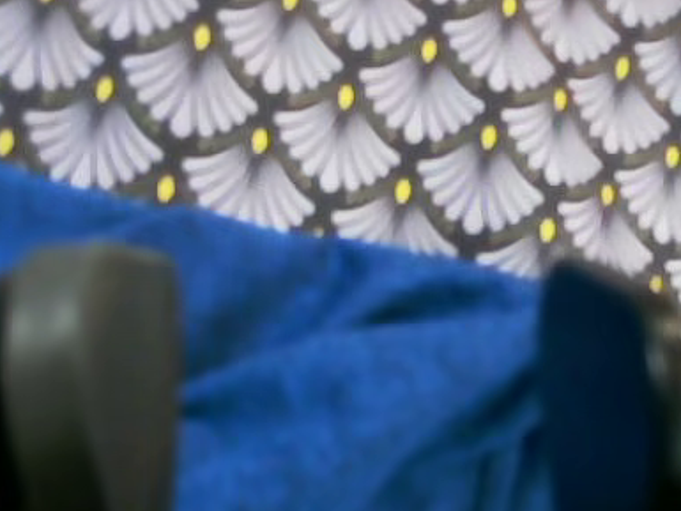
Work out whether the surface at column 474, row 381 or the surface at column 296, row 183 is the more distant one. surface at column 296, row 183
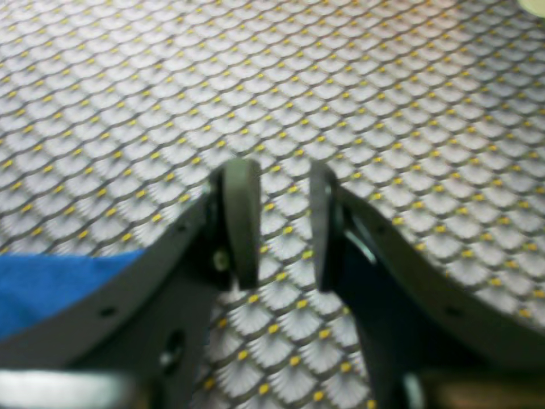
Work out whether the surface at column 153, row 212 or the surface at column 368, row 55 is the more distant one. surface at column 368, row 55
